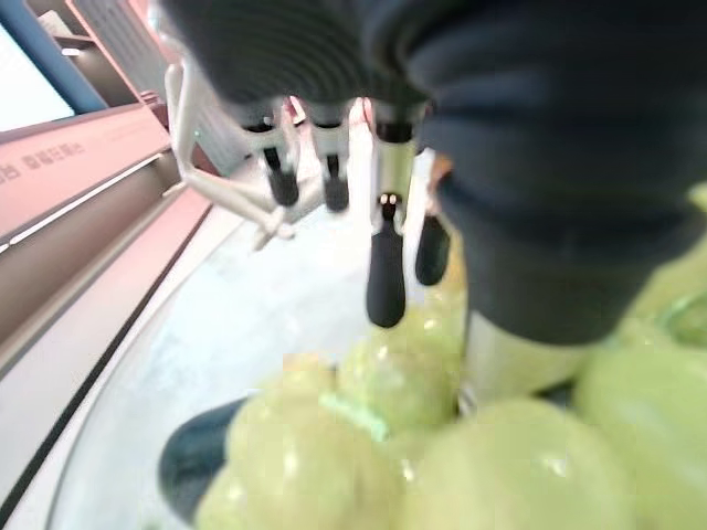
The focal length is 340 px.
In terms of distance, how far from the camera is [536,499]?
7.1 cm

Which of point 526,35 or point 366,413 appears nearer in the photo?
point 526,35

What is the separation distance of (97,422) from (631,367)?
28.4cm

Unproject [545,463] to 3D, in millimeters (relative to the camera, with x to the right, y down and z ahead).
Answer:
(39, 37, 73)

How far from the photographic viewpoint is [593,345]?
0.267ft

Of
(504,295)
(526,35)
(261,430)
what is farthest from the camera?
(261,430)

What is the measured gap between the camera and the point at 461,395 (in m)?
0.11

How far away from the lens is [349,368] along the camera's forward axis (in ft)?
0.41

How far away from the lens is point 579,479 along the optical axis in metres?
0.07

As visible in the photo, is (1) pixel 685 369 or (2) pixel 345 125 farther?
(2) pixel 345 125

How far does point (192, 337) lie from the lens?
0.850 feet

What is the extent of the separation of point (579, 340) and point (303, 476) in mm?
70

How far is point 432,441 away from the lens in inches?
3.67

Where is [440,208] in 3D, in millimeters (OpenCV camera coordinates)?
(15, -15, 66)

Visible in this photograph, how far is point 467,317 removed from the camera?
87mm

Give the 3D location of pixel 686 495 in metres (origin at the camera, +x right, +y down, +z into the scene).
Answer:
(0.063, 0.041, 0.066)

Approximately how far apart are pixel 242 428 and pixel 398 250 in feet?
0.25

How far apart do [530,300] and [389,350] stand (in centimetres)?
6.5

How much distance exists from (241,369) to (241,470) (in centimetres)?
14.9

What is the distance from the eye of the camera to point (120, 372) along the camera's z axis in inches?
10.16

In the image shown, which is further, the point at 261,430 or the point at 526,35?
the point at 261,430

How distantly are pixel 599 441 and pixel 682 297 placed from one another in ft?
0.18

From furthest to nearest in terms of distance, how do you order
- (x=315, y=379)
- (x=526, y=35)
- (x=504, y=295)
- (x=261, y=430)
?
(x=315, y=379) > (x=261, y=430) > (x=504, y=295) > (x=526, y=35)
